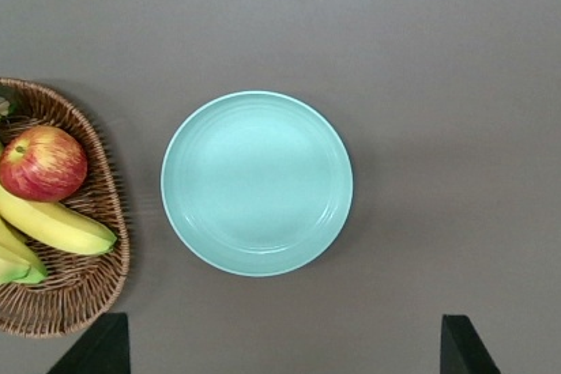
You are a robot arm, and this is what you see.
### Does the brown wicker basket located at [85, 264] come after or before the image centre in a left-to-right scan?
before

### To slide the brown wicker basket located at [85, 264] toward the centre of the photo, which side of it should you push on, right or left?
left

